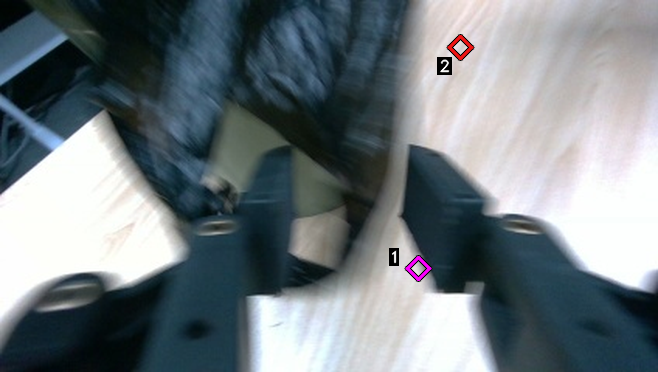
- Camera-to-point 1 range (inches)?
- ~8.7 inches
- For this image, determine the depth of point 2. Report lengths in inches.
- ~13.7 inches
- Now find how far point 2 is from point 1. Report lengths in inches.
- ~9.8 inches
